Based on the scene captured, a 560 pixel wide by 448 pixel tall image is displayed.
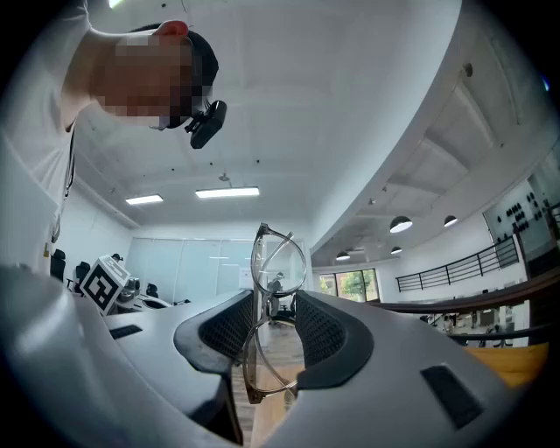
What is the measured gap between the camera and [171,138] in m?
1.879

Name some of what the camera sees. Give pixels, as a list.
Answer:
- glasses (278,262)

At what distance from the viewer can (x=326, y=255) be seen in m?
5.641

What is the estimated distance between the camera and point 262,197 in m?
3.496

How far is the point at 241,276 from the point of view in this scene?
106.99 inches

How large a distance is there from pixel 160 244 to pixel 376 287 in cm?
947.4

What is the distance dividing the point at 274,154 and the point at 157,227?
3684mm

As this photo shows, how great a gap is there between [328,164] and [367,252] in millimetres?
4379

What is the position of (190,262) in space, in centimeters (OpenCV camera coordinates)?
(-210.8, 88.2, 270.9)

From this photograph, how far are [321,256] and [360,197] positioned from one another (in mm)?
4679

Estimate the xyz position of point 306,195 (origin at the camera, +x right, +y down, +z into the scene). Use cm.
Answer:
(71.4, -77.5, 342.7)

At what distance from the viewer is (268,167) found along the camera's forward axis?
277.3 centimetres

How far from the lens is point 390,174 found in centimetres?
103.6

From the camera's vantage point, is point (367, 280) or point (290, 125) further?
point (367, 280)

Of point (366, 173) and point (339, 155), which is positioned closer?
point (366, 173)

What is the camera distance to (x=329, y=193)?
214.3 cm

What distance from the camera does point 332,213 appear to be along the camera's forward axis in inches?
81.24
